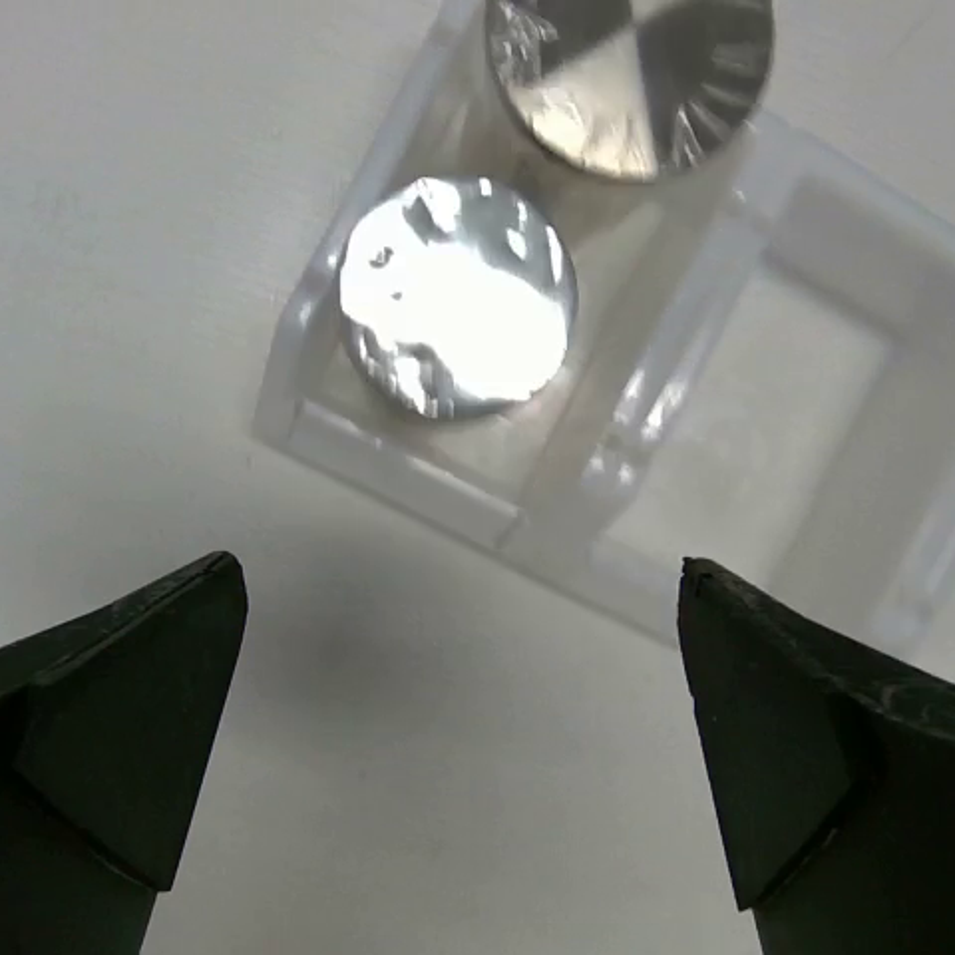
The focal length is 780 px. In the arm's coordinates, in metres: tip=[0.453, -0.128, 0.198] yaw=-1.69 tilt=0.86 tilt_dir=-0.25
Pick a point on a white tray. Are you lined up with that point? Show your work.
White tray: at (900, 329)
Where the gripper would land if lowered straight down: (416, 515)
Offset right in the image: about 0.206 m
Offset up in the image: about 0.077 m
Image right, in the arm's axes = (cos(yaw), sin(yaw)) = (cos(-1.69), sin(-1.69)) = (-0.119, -0.993)
Image up, in the arm's axes = (-sin(yaw), cos(yaw)) = (0.993, -0.119)
Move = offset right * image right + offset up * image up = 0.206 * (-0.119, -0.993) + 0.077 * (0.993, -0.119) = (0.052, -0.214) m
Target = tip + move = (0.453, -0.128) + (0.052, -0.214) = (0.505, -0.342) m
Length of the move = sqrt(0.052^2 + (-0.214)^2) = 0.220 m
Lined up (within 0.02 m)? 0.220 >= 0.02, so no
